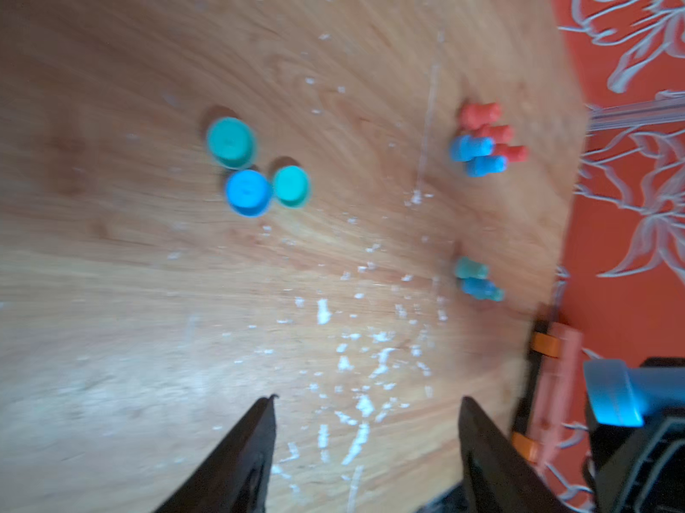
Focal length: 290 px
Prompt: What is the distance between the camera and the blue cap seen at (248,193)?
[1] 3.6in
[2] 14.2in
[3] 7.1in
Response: [3] 7.1in

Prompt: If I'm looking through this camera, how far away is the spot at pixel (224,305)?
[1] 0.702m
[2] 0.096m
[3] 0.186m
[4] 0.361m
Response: [3] 0.186m

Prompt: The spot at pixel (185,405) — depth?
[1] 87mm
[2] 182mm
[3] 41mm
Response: [2] 182mm

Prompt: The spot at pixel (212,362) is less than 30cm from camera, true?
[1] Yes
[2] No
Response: [1] Yes

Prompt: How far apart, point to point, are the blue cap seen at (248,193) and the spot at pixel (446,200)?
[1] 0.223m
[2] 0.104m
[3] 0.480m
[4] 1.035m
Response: [1] 0.223m

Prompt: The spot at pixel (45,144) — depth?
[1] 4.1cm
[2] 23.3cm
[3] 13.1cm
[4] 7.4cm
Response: [3] 13.1cm

